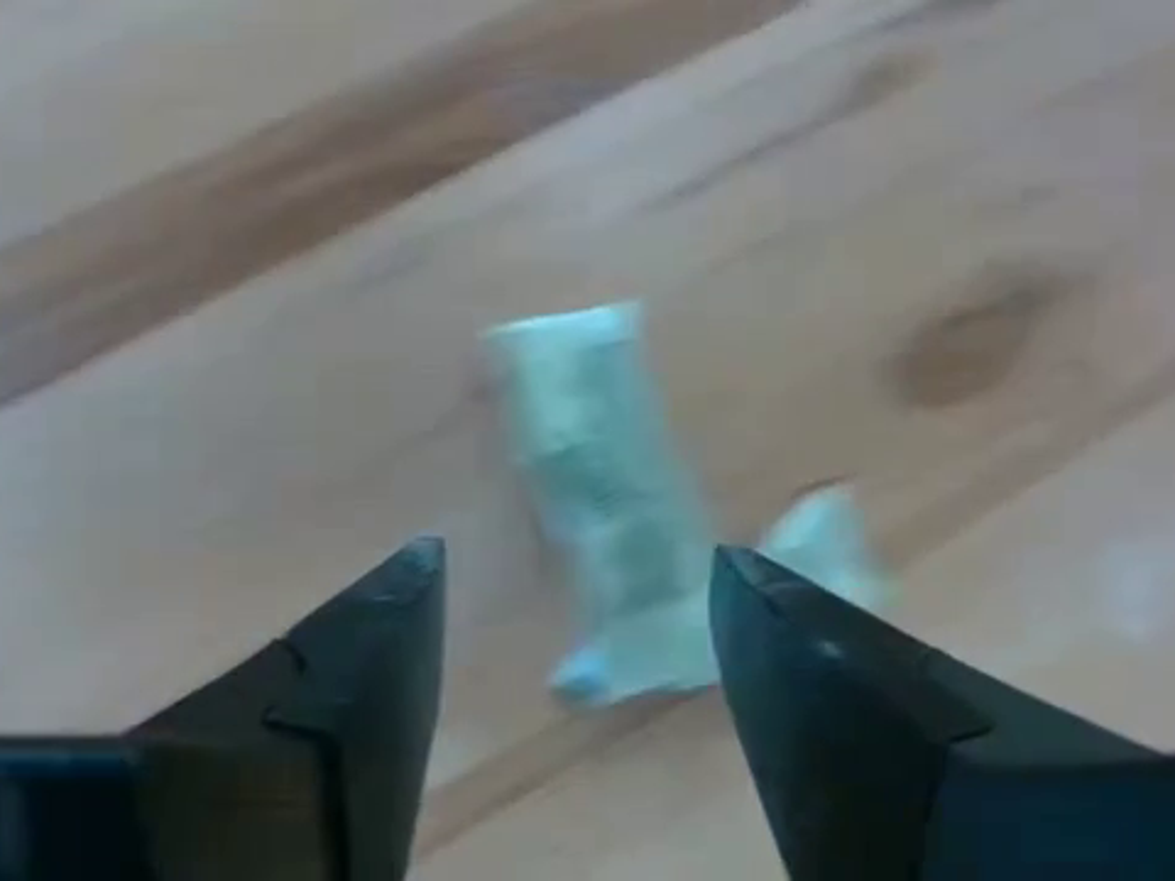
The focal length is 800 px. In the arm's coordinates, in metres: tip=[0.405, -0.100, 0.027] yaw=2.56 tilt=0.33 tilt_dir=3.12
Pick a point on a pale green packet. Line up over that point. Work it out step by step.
Pale green packet: at (618, 500)
Spot straight below the gripper: (535, 536)
Offset right in the image ≈ 0.015 m
Offset up in the image ≈ 0.005 m
Image right, in the arm's axes = (cos(yaw), sin(yaw)) = (cos(2.56), sin(2.56)) = (-0.836, 0.549)
Image up, in the arm's axes = (-sin(yaw), cos(yaw)) = (-0.549, -0.836)
Move = offset right × image right + offset up × image up = 0.015 × (-0.836, 0.549) + 0.005 × (-0.549, -0.836) = (-0.015, 0.004) m
Target = tip + move = (0.405, -0.100) + (-0.015, 0.004) = (0.390, -0.096) m
Distance to move = √((-0.015)² + 0.004²) = 0.016 m
Lined up before moving (within 0.02 m)? 0.016 < 0.02, so yes
